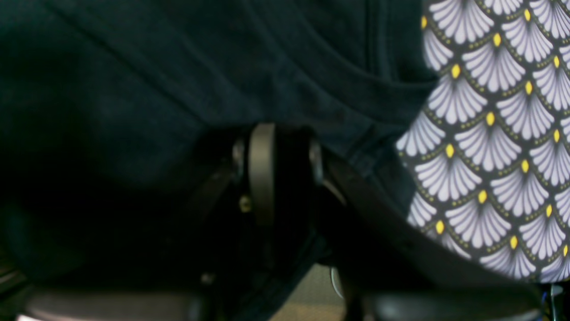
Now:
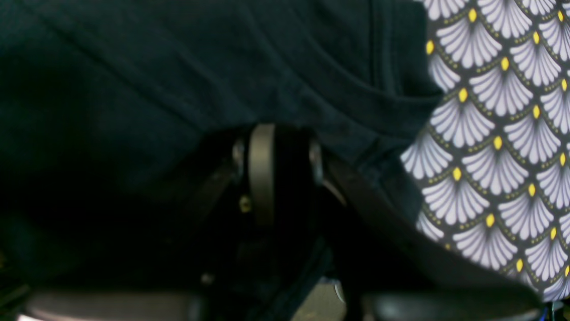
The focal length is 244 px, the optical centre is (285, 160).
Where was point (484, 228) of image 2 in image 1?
[477, 205]
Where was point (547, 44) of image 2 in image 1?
[539, 21]
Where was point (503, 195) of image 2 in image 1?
[496, 172]
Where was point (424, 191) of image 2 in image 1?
[417, 168]
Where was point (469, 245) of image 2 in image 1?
[461, 221]
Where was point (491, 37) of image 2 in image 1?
[483, 13]
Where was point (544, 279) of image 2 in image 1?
[541, 257]
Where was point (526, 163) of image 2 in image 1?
[519, 139]
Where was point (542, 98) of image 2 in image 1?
[534, 74]
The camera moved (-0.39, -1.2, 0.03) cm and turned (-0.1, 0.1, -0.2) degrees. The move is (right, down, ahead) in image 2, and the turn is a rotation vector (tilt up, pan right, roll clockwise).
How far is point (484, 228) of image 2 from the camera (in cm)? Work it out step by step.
Same point in image 1: (477, 205)
Lens distortion: small
Without the rotation = (477, 205) rotated by (0.1, -0.1, 0.2) degrees = (476, 205)
Parallax in y = 205 - 228 = -23 px
Pixels from centre = 205 - 160 = 45 px
Depth = (focal length · move down - pixels from centre · move ahead) / parallax = (244 · (-1.2) - 45 · 0.03) / (-23) = (-292.8 - 1.35) / (-23) = -294.15 / (-23) = 12.8 cm
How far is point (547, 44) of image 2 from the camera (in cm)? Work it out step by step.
Same point in image 1: (539, 21)
Lens distortion: too large to triangulate
Depth ≈ 12.1 cm
